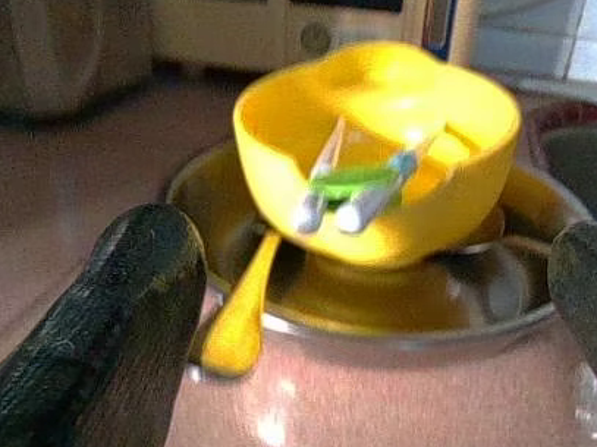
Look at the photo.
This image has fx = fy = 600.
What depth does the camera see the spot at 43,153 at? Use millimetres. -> 312mm
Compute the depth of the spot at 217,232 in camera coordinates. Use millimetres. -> 220mm
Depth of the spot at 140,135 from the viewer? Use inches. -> 13.2in
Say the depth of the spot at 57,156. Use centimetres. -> 30.9cm
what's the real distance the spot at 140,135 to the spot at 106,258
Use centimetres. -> 26.5cm
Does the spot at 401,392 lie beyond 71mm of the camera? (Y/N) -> Y
